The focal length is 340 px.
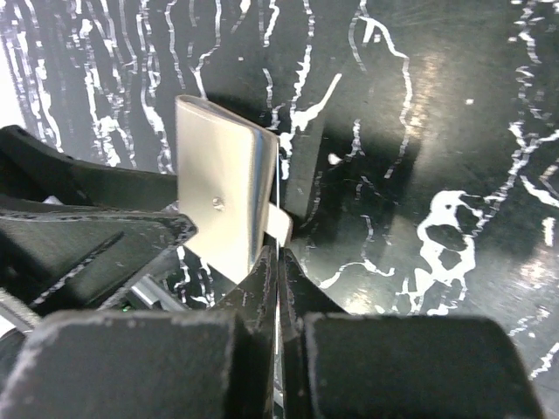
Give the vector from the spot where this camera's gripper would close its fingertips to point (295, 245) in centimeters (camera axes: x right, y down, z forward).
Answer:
(0.9, 0.0, 5.7)

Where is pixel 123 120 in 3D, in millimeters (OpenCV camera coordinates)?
(-135, -79, 288)

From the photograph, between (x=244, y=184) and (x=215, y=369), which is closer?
(x=215, y=369)

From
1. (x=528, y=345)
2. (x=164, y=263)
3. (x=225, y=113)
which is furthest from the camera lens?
(x=164, y=263)

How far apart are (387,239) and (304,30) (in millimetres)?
105

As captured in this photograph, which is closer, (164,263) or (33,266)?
(33,266)

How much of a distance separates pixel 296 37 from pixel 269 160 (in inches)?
2.35

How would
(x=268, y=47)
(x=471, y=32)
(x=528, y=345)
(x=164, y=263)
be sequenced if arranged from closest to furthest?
1. (x=471, y=32)
2. (x=528, y=345)
3. (x=268, y=47)
4. (x=164, y=263)

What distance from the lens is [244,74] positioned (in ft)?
0.61

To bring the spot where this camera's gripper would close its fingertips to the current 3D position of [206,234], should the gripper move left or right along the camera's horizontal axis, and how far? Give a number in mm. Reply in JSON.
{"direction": "left", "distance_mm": 48}

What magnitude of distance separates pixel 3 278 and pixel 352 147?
165mm

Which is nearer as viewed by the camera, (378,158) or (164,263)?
(378,158)

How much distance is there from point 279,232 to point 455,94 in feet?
0.38

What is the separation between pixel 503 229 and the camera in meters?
0.13

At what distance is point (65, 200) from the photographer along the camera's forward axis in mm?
235

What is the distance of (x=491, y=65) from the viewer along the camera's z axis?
0.12m

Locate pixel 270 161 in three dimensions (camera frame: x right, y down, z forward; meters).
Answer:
(-0.007, -0.028, 0.181)

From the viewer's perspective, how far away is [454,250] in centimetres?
14.6

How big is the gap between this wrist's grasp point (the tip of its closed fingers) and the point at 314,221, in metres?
0.05

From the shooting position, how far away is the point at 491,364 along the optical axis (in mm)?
32

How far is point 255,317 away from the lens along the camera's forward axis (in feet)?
0.25

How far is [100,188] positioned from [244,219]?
0.383 ft

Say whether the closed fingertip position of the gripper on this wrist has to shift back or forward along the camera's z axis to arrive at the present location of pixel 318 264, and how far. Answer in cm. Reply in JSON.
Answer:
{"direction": "forward", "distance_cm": 5.1}

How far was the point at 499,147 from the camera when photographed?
0.12 metres

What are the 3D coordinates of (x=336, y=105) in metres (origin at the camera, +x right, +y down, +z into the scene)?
(0.025, -0.050, 0.158)

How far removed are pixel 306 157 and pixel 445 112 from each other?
0.232 ft

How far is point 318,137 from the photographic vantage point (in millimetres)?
170
